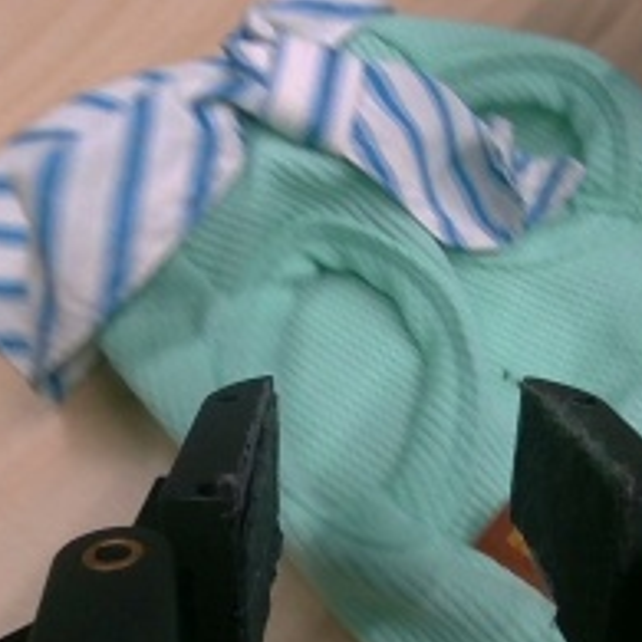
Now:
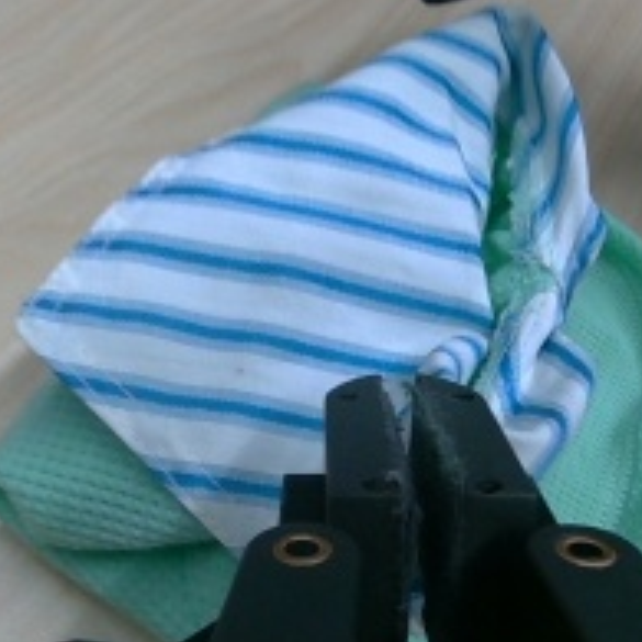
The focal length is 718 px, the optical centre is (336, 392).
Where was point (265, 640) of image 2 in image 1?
on the gripper
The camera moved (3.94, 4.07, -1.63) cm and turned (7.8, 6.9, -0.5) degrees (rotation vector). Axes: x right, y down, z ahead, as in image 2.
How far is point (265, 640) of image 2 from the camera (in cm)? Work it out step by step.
Match in image 1: it moves with the camera, so can't triangulate
Depth by eye ≈ 5.8 cm
